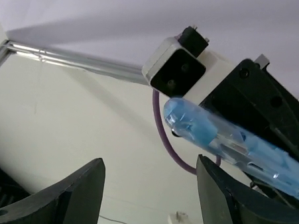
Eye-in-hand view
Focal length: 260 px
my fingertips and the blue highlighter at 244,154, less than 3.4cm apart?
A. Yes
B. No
B
